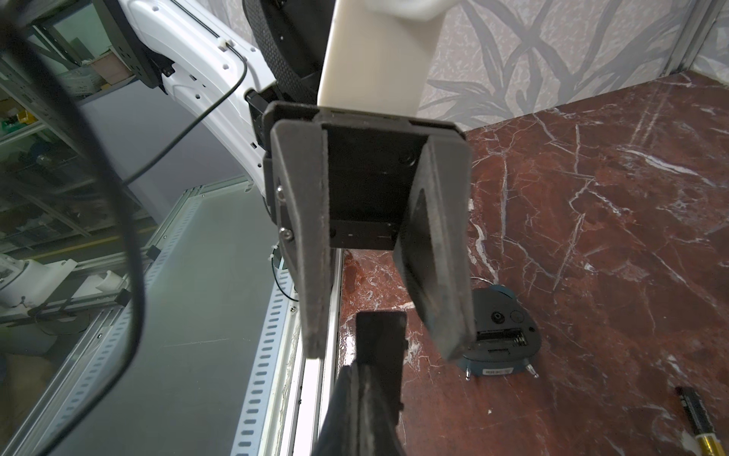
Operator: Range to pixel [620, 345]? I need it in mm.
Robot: 276
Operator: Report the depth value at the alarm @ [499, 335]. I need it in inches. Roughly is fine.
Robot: 11
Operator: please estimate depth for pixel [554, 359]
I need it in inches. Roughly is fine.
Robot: 11
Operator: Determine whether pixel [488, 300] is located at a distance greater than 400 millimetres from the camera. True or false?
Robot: false
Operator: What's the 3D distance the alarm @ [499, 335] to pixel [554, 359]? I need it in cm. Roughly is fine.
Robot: 8
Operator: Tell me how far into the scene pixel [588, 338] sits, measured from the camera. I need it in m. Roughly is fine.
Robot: 0.29
